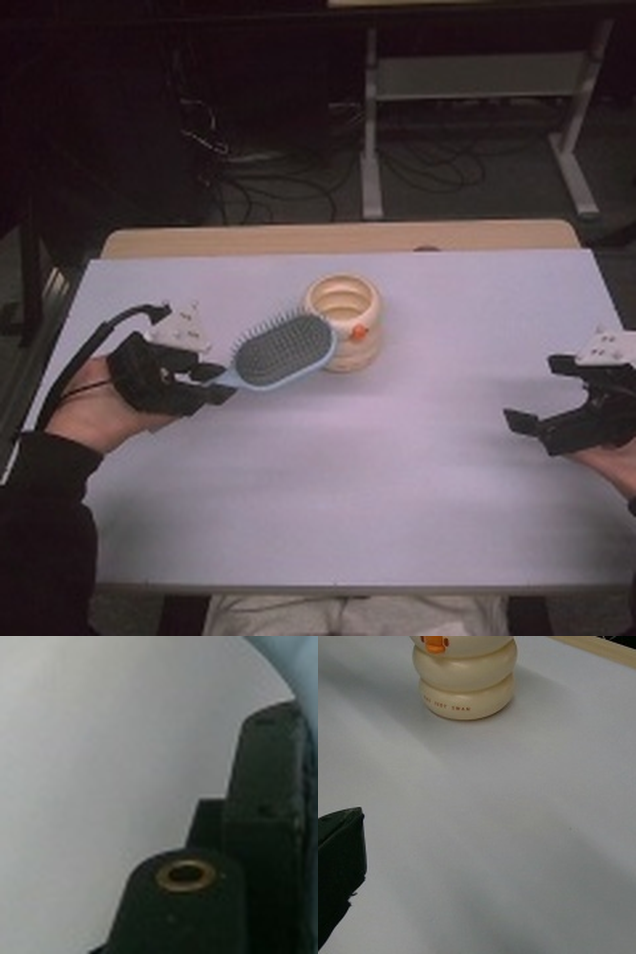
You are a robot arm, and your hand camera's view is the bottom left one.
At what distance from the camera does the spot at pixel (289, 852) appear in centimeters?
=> 7.3 cm from the camera.
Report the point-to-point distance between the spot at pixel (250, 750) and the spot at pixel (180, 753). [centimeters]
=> Straight line: 16.0 cm.
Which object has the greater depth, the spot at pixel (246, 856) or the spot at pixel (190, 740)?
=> The spot at pixel (190, 740) is the more distant one.
